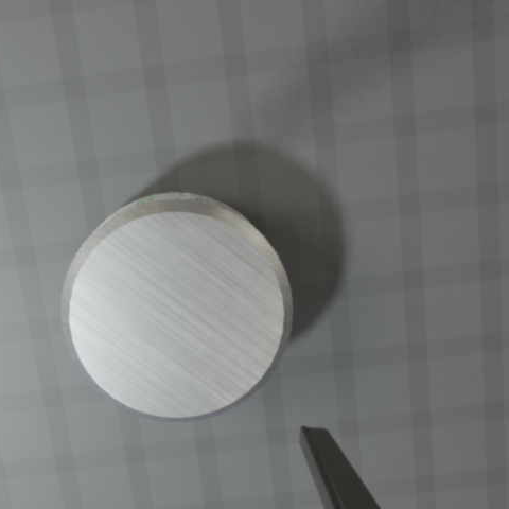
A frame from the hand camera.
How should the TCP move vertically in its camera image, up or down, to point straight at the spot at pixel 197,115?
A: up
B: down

A

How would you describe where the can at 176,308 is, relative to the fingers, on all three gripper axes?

Right 1.2cm, then up 0.6cm, then forward 7.1cm

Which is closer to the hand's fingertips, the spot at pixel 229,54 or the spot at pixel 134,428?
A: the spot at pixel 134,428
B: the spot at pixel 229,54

A

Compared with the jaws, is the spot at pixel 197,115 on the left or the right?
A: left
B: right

B

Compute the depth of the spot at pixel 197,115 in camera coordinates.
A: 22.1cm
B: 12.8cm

A

